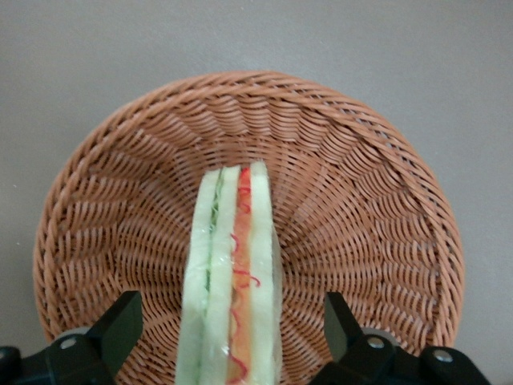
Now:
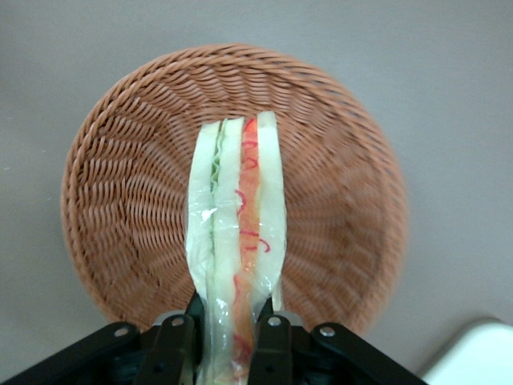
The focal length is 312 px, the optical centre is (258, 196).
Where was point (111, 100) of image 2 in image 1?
[107, 132]
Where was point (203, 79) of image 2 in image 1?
[223, 111]
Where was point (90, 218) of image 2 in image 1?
[72, 273]
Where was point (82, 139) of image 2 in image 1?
[67, 179]
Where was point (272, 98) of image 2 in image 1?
[302, 135]
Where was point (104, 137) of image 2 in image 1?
[95, 176]
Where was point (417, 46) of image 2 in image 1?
[461, 83]
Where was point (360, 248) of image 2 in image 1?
[398, 311]
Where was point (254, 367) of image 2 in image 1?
on the gripper
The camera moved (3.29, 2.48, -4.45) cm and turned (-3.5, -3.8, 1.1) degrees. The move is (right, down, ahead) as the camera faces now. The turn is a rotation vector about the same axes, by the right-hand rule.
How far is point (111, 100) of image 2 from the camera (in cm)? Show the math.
Same point in image 1: (107, 132)
Lens distortion: small
With the camera's turn undone = (107, 132) rotated by (3.5, 3.8, -1.1) degrees = (129, 117)
Disparity in x = 129 - 111 = 18 px
Pixels from centre = 129 - 258 = -129 px
Depth = (focal length · move right - pixels from centre · move ahead) / disparity = (312 · 3.29 - (-129) · (-4.45)) / 18 = (1026.48 - 574.05) / 18 = 452.43 / 18 = 25.1 cm
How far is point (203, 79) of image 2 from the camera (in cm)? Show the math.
Same point in image 1: (223, 111)
Lens distortion: small
With the camera's turn undone = (223, 111) rotated by (3.5, 3.8, -1.1) degrees = (242, 91)
Disparity in x = 242 - 203 = 39 px
Pixels from centre = 242 - 258 = -16 px
Depth = (focal length · move right - pixels from centre · move ahead) / disparity = (312 · 3.29 - (-16) · (-4.45)) / 39 = (1026.48 - 71.2) / 39 = 955.28 / 39 = 24.5 cm
